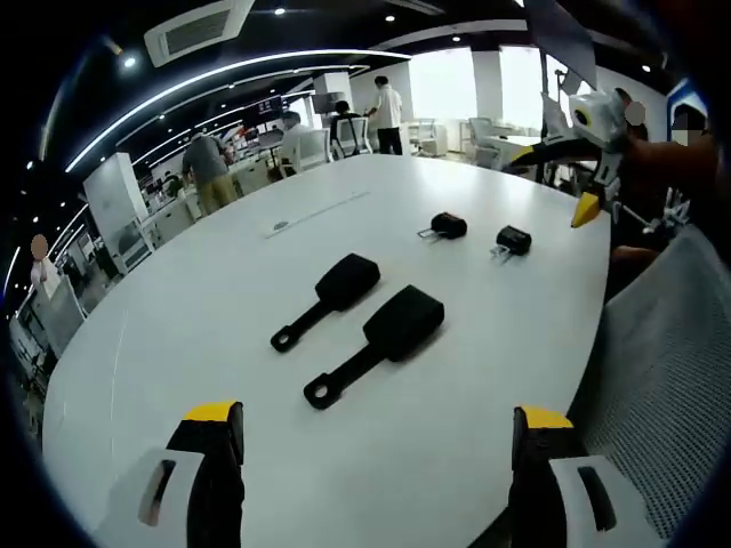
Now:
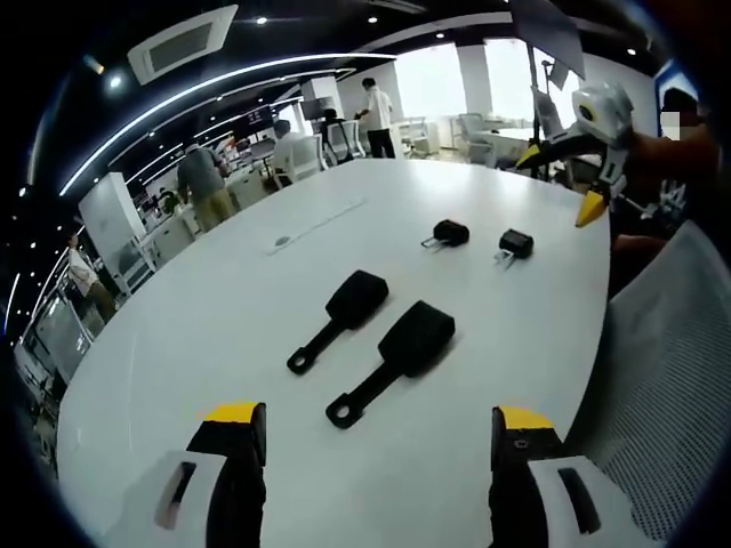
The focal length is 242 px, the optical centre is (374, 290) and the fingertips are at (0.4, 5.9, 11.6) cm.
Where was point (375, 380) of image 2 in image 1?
[357, 362]
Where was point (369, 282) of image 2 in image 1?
[361, 265]
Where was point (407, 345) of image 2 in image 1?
[393, 329]
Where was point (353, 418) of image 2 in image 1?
[331, 399]
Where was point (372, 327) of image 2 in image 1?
[360, 309]
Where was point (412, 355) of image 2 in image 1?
[398, 340]
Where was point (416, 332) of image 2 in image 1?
[404, 317]
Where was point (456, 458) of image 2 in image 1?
[439, 446]
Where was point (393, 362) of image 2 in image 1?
[377, 345]
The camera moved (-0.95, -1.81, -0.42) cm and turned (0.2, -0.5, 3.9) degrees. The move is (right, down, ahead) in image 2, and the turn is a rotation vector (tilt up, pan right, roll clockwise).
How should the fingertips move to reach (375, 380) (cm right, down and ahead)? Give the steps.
Same point in image 1: (357, 362)
Lens distortion: too large to triangulate
Depth by eye ≈ 21.7 cm
Right of the camera ≈ 0.0 cm
Down from the camera ≈ 8.5 cm
Offset = (right, down, depth) − fingertips = (0.0, 8.5, 21.7) − (0.4, 5.9, 11.6) = (-0.4, 2.6, 10.1) cm
Is that point where the fingertips would close? no
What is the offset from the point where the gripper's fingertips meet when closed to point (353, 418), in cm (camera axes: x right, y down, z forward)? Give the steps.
Same point in image 1: (331, 399)
Lens distortion: too large to triangulate
Depth by eye ≈ 19.5 cm
Right of the camera ≈ -1.9 cm
Down from the camera ≈ 11.4 cm
Offset = (right, down, depth) − fingertips = (-1.9, 11.4, 19.5) − (0.4, 5.9, 11.6) = (-2.3, 5.5, 7.9) cm
Is that point where the fingertips would close? no
